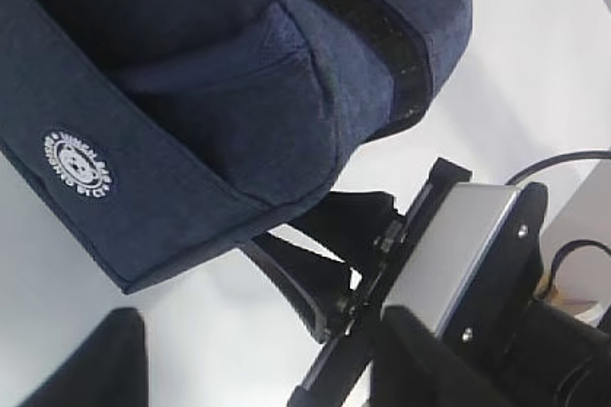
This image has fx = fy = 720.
How big is the gap between the gripper tips and the bag at (146, 32), in cm? Format: JSON
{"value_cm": 15.8}

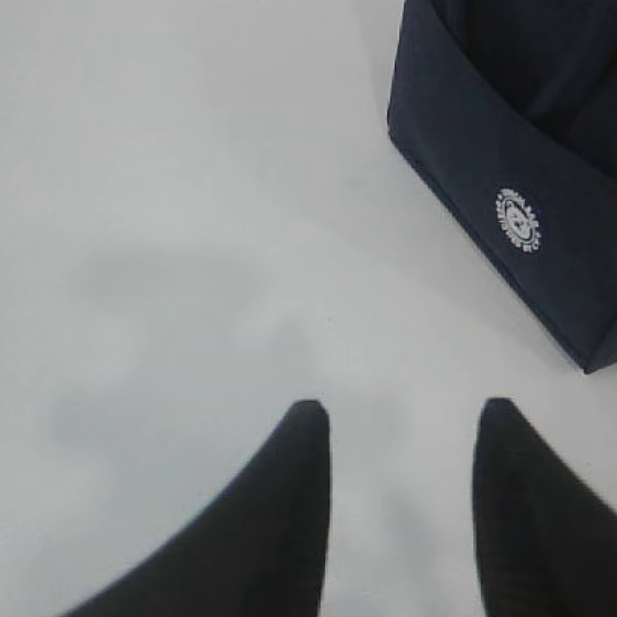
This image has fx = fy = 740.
How big is the gap between the gripper tips and the bag at (614, 115), in cm? Format: JSON
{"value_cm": 21.6}

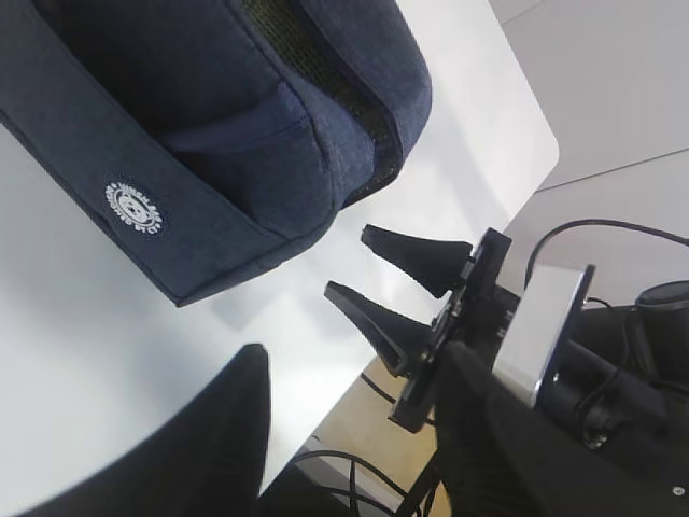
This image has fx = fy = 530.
How big is the gap between the gripper tips and the bag at (215, 140), in cm? Format: JSON
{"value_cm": 15.3}

